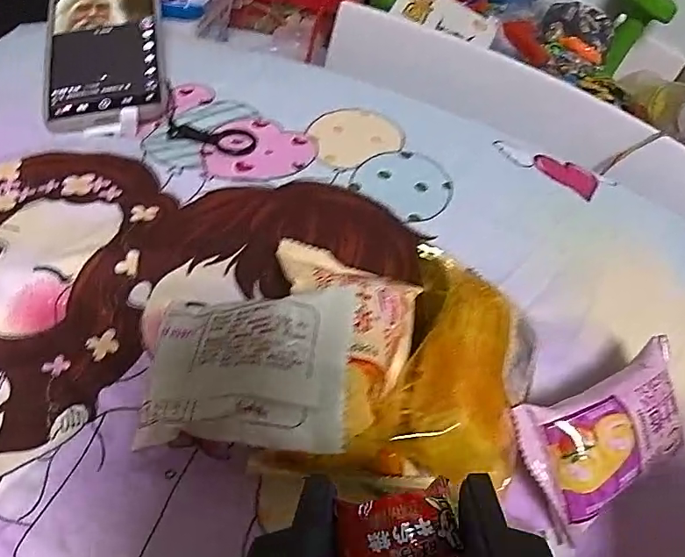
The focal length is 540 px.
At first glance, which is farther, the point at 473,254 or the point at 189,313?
the point at 473,254

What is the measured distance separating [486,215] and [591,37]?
1.312 feet

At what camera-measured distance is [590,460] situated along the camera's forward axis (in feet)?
0.624

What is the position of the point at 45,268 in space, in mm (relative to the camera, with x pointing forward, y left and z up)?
(218, 134, 8)

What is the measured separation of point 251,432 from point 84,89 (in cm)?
24.6

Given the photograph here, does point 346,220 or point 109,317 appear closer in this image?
point 109,317

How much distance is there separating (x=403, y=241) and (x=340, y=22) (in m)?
0.220

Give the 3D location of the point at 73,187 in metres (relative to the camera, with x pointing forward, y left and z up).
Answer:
(0.254, 0.140, 0.051)

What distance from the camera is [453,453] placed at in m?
0.184

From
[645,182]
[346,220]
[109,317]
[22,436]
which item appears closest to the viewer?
[22,436]

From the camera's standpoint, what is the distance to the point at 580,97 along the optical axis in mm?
383

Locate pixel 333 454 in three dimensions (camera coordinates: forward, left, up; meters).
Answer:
(0.162, 0.003, -0.055)

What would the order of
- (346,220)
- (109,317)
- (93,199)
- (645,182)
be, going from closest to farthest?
(109,317)
(93,199)
(346,220)
(645,182)

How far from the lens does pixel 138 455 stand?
0.187 meters

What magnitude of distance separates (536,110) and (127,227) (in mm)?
318

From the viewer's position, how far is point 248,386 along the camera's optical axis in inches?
6.71

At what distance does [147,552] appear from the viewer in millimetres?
167

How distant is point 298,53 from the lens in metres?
0.474

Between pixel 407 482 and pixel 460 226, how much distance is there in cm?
16.3

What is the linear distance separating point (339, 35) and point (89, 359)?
317 millimetres

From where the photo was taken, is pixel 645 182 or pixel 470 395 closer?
pixel 470 395

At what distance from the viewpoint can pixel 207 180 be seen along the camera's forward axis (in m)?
0.282

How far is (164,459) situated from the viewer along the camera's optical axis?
0.619ft
